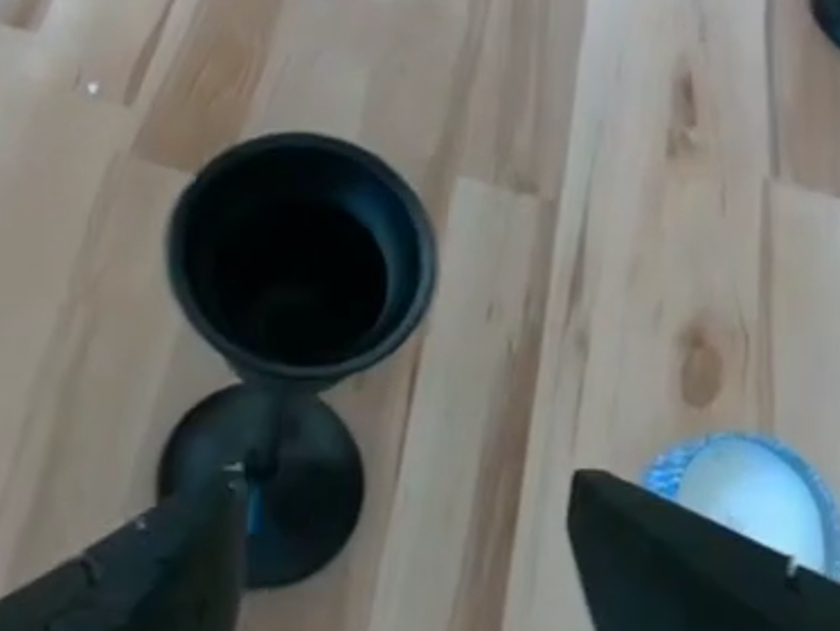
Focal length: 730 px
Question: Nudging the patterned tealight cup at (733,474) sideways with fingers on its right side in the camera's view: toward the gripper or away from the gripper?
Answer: toward the gripper

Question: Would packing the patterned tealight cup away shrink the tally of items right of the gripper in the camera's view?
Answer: yes

